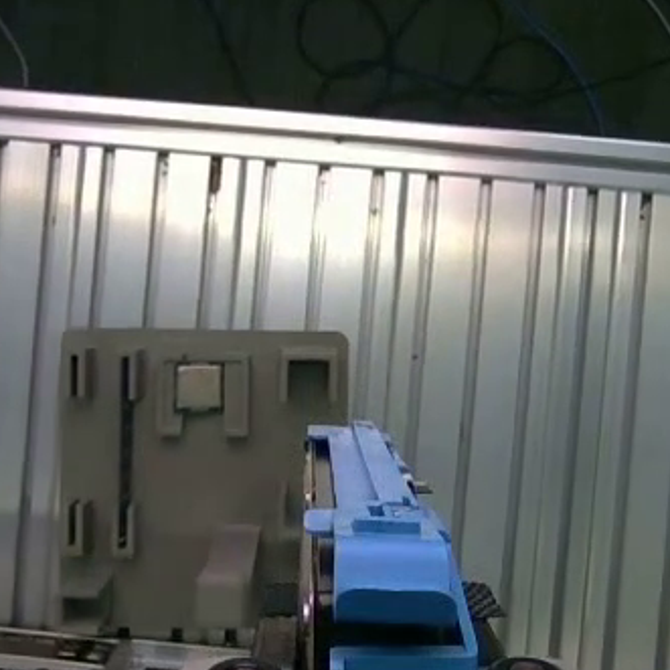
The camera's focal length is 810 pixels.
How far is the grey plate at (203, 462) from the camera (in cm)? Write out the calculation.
True span ~ 22.8 cm
Opposite edges: (197, 640), (207, 330)
Span in pixels = sqrt((207 - 197)**2 + (640 - 330)**2) = 310 px
Distance = focal length * true span / span in pixels = 810 * 22.8 / 310 = 59.6 cm
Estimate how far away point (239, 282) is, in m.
0.59
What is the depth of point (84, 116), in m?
0.59
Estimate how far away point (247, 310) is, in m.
0.59
